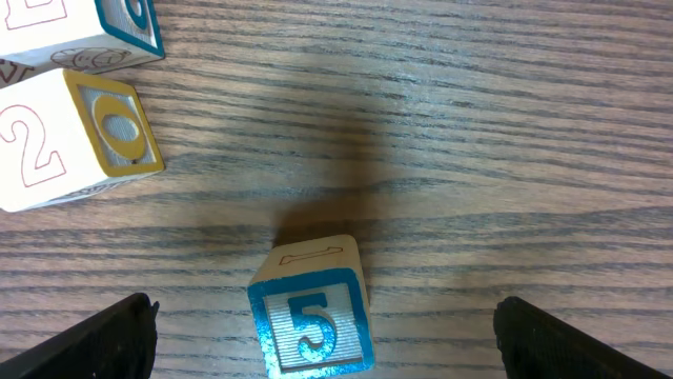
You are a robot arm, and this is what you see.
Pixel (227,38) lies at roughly 11 centimetres from the camera.
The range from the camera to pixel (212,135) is 11 centimetres.
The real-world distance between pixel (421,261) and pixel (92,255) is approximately 12 centimetres.
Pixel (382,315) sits 12 centimetres from the camera.
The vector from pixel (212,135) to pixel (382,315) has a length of 9 centimetres.
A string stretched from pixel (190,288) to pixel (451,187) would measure 10 centimetres.
